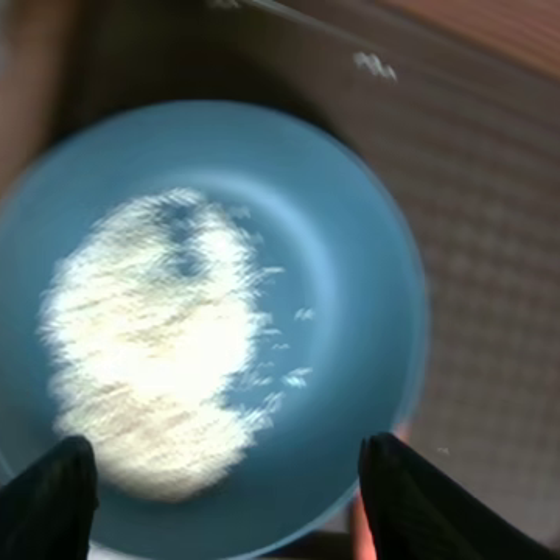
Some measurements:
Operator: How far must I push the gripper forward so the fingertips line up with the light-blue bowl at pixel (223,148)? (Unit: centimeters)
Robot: Close to 17 cm.
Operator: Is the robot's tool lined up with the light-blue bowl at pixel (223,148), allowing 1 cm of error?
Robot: No.
